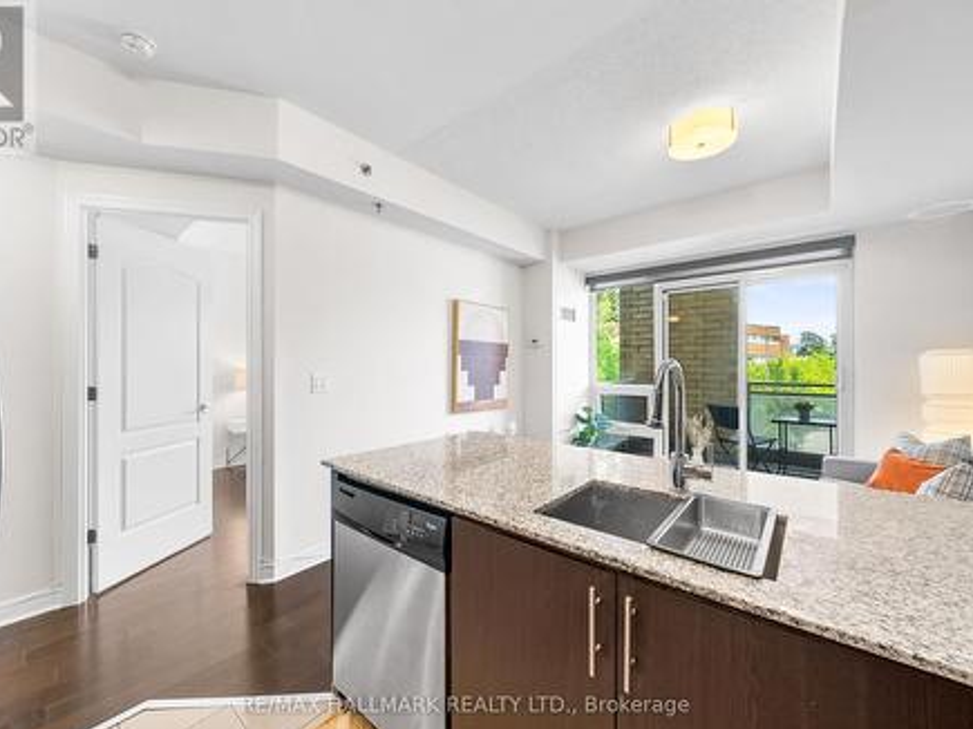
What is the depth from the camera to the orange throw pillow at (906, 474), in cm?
219.3
